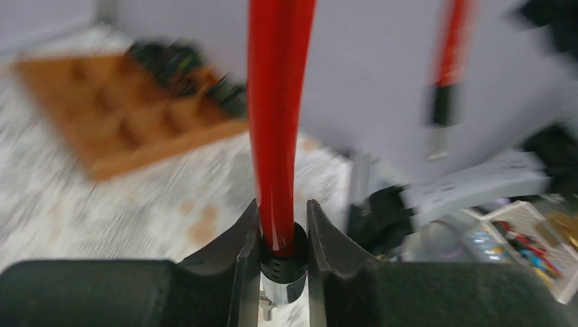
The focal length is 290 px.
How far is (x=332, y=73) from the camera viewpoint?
0.71 m

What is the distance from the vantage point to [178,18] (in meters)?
0.71

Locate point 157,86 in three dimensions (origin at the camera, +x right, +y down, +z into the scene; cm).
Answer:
(-26.2, -15.7, 57.2)

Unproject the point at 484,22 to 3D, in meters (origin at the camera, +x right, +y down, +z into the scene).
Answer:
(0.377, -0.280, 0.563)

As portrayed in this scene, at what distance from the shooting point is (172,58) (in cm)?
61.5

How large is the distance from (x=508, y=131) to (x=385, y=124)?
0.916ft

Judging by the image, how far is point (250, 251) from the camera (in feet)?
0.29

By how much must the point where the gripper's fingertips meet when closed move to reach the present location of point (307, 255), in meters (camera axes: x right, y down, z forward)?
(0.009, 0.017, -0.032)

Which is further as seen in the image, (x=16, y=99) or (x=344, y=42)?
(x=344, y=42)

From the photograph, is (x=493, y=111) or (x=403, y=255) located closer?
(x=403, y=255)

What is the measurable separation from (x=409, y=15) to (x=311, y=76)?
248 mm

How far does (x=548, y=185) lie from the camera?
16.54 inches

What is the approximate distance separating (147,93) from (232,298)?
606mm

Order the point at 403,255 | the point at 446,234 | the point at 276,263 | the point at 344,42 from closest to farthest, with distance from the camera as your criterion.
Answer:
the point at 276,263
the point at 403,255
the point at 344,42
the point at 446,234

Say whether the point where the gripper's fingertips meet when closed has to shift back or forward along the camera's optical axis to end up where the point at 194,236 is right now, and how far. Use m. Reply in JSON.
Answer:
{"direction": "forward", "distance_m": 0.307}

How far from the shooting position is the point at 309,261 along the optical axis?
115mm

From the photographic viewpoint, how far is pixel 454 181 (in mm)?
464

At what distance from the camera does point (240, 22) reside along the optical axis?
0.68 meters

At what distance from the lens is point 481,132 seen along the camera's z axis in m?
0.70

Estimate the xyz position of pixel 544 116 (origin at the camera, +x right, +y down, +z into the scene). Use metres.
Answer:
(0.565, -0.112, 0.643)

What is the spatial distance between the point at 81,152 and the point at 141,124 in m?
0.14

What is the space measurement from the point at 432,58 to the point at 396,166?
0.30m

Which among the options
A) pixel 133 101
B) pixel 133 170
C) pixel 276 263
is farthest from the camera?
pixel 133 101

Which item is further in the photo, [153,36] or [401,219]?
[153,36]

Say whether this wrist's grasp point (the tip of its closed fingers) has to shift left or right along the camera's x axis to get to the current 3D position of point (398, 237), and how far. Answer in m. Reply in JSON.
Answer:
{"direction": "right", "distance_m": 0.180}

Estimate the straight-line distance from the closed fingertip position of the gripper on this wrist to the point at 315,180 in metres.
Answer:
0.52

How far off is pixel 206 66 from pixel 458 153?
661 millimetres
